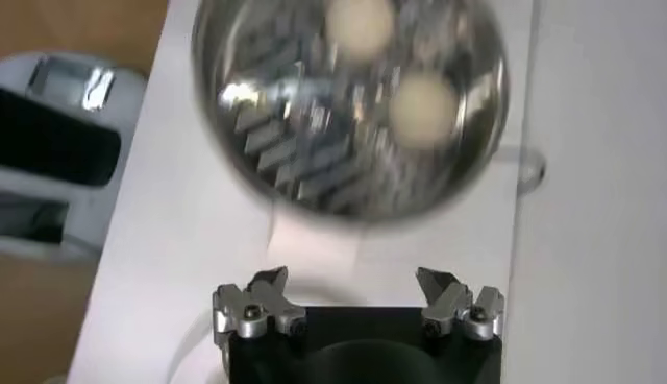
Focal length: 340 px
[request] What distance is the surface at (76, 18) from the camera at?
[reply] 121.2 cm.
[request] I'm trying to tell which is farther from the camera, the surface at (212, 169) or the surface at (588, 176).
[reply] The surface at (588, 176).
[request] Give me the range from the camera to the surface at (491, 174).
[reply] 54.0 cm.
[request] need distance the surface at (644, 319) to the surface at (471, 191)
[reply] 36.2 cm.
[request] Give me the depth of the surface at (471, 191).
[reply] 53.3 cm.
